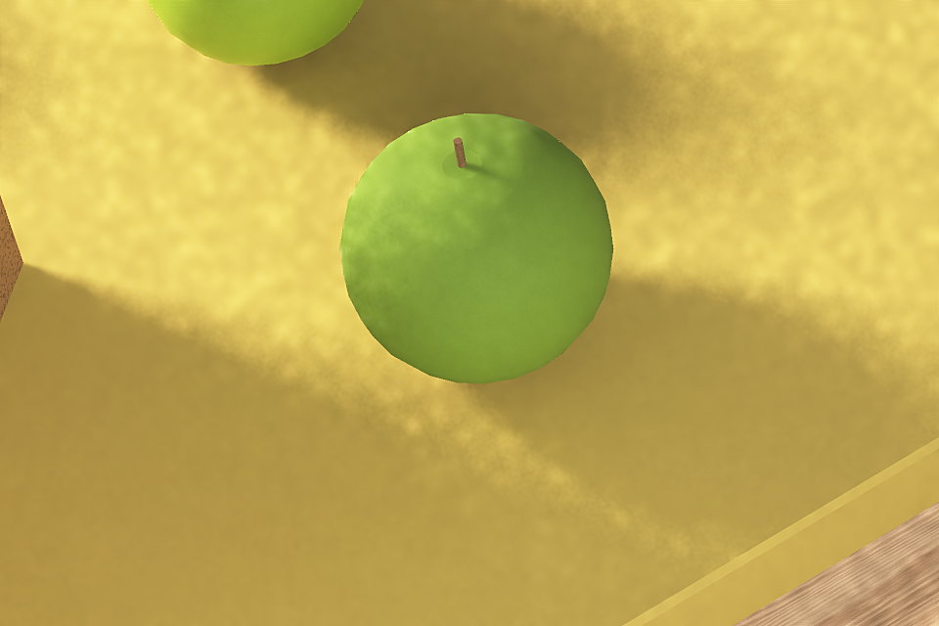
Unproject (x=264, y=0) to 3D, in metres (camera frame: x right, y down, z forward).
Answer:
(-0.064, -0.097, 1.026)

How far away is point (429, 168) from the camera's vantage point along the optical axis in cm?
93.9

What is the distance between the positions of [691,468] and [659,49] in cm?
16.8

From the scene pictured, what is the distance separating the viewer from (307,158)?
104.6cm

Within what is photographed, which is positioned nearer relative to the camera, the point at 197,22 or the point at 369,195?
the point at 369,195

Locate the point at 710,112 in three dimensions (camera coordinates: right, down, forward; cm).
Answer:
(7.6, -6.3, 103.9)

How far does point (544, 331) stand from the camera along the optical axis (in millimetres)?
940

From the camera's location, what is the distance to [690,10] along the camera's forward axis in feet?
3.505

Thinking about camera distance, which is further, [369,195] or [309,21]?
[309,21]

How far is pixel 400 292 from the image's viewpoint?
935 mm

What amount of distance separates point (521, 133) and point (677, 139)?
0.320ft

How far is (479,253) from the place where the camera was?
3.040 ft

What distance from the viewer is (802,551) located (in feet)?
3.096

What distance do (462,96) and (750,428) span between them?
0.165m

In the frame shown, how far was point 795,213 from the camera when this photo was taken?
39.69 inches

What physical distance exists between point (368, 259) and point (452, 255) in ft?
0.092

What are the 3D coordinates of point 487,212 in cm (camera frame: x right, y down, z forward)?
(0.5, -2.8, 92.9)

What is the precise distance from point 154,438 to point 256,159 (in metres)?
0.112

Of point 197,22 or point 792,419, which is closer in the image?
point 792,419

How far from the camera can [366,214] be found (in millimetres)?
944

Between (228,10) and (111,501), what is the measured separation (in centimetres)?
16.4
